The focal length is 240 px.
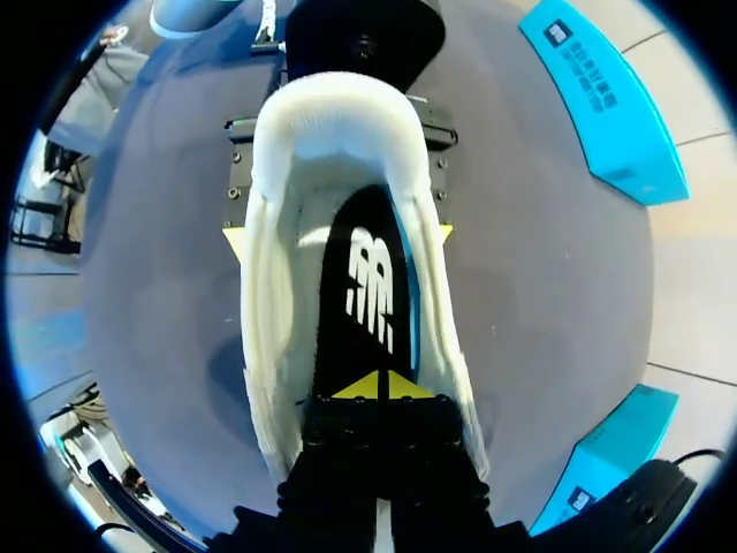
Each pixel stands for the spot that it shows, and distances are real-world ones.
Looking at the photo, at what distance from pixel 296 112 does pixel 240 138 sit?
8.7 cm

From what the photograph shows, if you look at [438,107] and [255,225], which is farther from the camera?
[438,107]

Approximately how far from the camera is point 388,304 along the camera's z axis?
0.117m

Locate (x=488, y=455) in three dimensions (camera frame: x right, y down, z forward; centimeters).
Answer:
(10.9, 18.0, 18.9)

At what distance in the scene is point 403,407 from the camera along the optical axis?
0.266ft

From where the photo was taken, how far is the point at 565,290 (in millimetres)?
201

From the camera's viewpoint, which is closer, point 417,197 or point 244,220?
point 417,197

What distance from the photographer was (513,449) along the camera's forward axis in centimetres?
19.6

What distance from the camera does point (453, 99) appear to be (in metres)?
0.173

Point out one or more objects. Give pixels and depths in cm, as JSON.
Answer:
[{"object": "black insole", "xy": [366, 289], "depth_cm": 11.9}]

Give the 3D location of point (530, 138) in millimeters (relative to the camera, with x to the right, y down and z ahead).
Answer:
(156, -155, 191)

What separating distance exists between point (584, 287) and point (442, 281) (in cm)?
24.7

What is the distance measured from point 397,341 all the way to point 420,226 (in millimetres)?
65

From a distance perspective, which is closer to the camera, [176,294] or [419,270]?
[419,270]

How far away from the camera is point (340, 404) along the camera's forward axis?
0.083 m

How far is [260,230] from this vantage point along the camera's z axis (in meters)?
0.068

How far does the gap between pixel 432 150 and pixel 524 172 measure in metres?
0.125

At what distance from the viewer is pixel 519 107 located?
0.621ft
